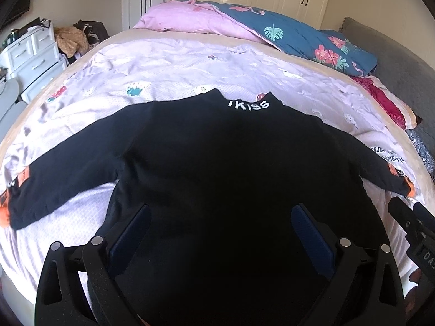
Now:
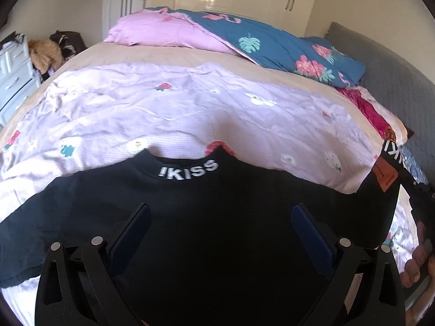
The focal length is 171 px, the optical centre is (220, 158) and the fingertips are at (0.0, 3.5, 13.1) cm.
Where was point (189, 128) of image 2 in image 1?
[242, 83]
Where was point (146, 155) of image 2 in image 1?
[216, 92]
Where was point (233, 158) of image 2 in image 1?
[280, 102]
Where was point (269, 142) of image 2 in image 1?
[301, 100]
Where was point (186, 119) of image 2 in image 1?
[237, 78]
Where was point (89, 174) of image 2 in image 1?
[164, 102]
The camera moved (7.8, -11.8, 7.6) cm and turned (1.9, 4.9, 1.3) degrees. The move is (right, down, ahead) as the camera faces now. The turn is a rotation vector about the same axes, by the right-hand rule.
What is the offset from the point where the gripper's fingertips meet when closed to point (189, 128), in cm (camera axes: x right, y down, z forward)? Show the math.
In image 1: (242, 83)
Lens distortion: too large to triangulate
Estimated depth ≈ 34.1 cm
Right of the camera ≈ -6.2 cm
Down from the camera ≈ -6.2 cm
Offset = (right, down, depth) - fingertips = (-6.2, -6.2, 34.1) - (0.0, 3.5, 13.1) = (-6.2, -9.7, 21.0) cm
If I closed now, would that point be between the fingertips? no
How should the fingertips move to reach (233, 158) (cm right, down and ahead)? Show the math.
In image 1: (280, 102)
Lens distortion: too large to triangulate
Estimated depth ≈ 29.0 cm
Right of the camera = (x - centre x) × depth / focal length = (233 - 220) × 29.0 / 171 = 2.2 cm
Down from the camera = (y - centre y) × depth / focal length = (158 - 158) × 29.0 / 171 = 0.0 cm
Offset = (right, down, depth) - fingertips = (2.2, 0.0, 29.0) - (0.0, 3.5, 13.1) = (2.2, -3.5, 15.9) cm
If I closed now, would that point be between the fingertips? no
